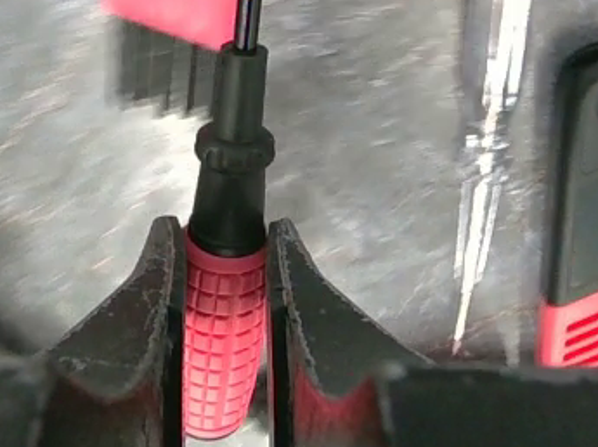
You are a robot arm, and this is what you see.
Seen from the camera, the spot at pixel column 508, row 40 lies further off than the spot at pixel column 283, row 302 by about 6.5 centimetres.
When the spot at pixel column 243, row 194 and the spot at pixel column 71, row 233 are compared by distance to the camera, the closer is the spot at pixel column 243, row 194.
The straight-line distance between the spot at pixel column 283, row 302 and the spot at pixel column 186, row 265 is 3.2 centimetres.
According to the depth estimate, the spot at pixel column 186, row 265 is 12.6 centimetres from the camera.
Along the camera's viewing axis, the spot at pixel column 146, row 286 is 10.5 centimetres out.
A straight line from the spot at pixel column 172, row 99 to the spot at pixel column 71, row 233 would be 5.7 centimetres long.
